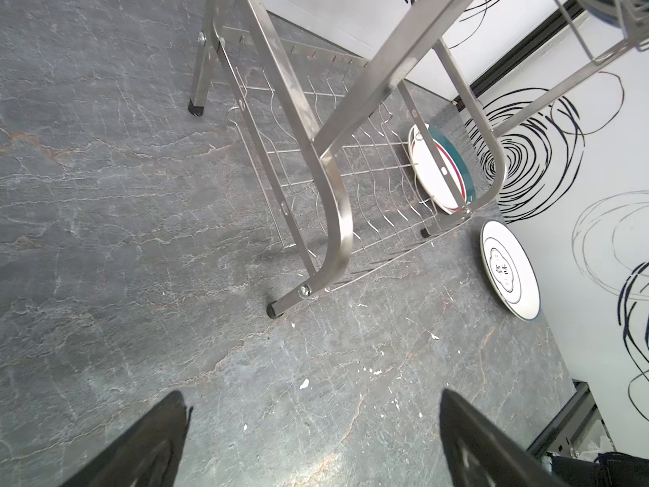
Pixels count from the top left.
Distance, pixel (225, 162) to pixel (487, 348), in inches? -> ~19.0 in
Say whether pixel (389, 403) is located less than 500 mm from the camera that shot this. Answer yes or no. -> yes
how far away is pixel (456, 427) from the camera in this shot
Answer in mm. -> ~84 mm
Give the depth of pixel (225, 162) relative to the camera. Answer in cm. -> ~30.4 cm
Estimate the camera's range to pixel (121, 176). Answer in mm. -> ~239 mm
